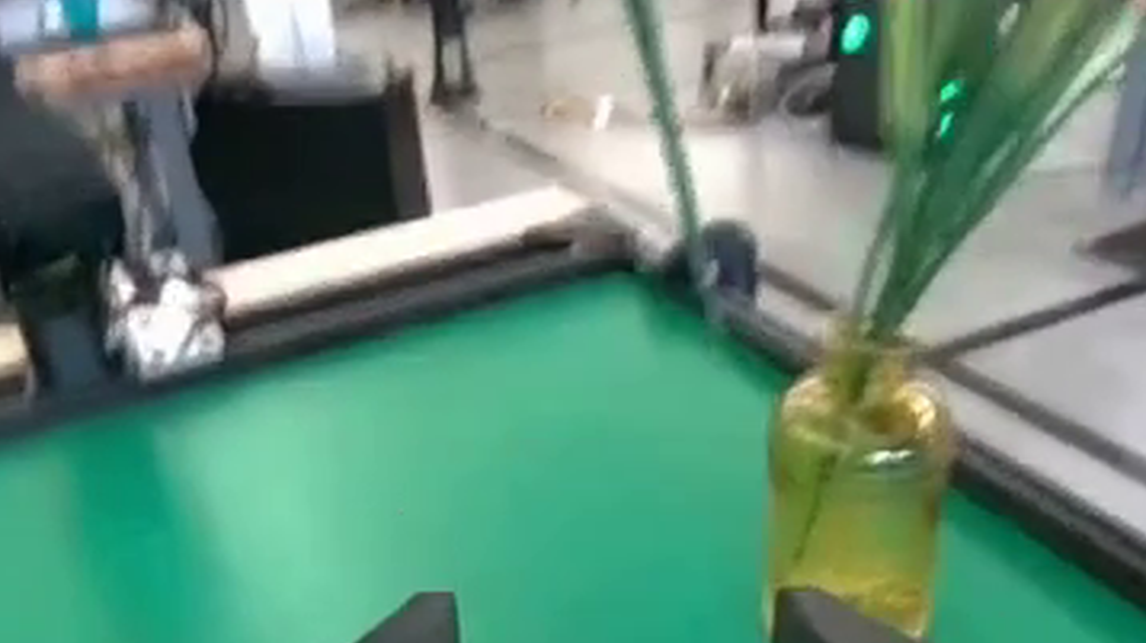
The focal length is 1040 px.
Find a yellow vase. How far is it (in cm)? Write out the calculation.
Pixel: (859, 449)
Endpoints: (769, 477), (941, 492)
Size in the image = √((941 - 769)² + (492 - 477)²) = 173 px
Actual size ≈ 6.1 cm
Distance = focal length · actual size / size in the image = 1040 · 6.1 / 173 = 36.7 cm
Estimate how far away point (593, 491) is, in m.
0.511
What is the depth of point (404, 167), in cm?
257.1
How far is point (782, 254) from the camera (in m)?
2.734
